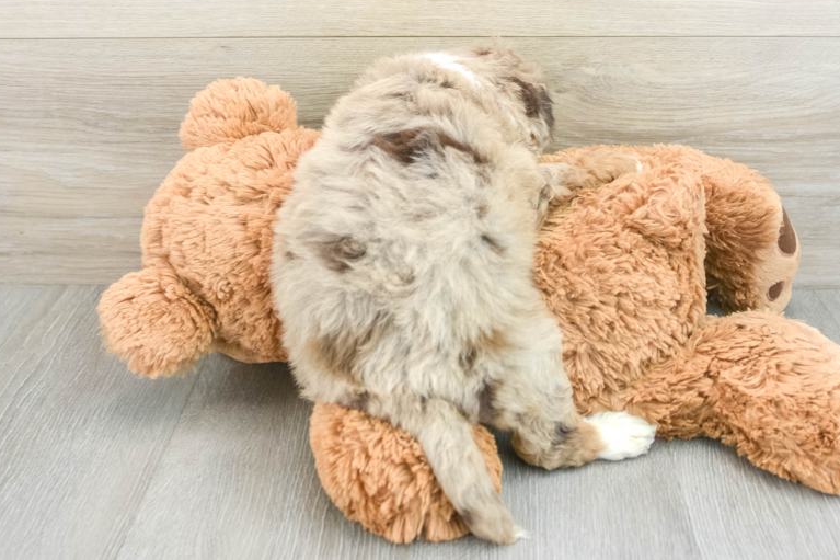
> How far away does pixel column 816, row 213 sit from the point where this was shot in inches? Answer in a sentence.
Pixel column 816, row 213 lies at roughly 32.5 inches from the camera.
> Which one is closer up, pixel column 223, row 312 or pixel column 449, row 324? Answer in a sentence.
Of the two, pixel column 223, row 312 and pixel column 449, row 324, the one nearest the camera is pixel column 449, row 324.
> What distance separates the teddy bear located at column 580, row 275 from the puppy located at column 438, row 272 in inches? Answer in a sentence.
The actual distance between the teddy bear located at column 580, row 275 and the puppy located at column 438, row 272 is close to 5.2 inches.
> Compute the depth of the puppy located at column 438, row 272 in camera coordinates. (in inches) Answer in a sentence.
The distance from the camera to the puppy located at column 438, row 272 comes out to 22.6 inches.
> What's the camera's distance to the teddy bear located at column 580, row 275 in inches? Answer in a sentence.
In camera coordinates, the teddy bear located at column 580, row 275 has a depth of 25.9 inches.
> Depth estimate for pixel column 333, row 395, please. (in inches) Answer in a sentence.
Pixel column 333, row 395 appears at a camera distance of 23.6 inches.
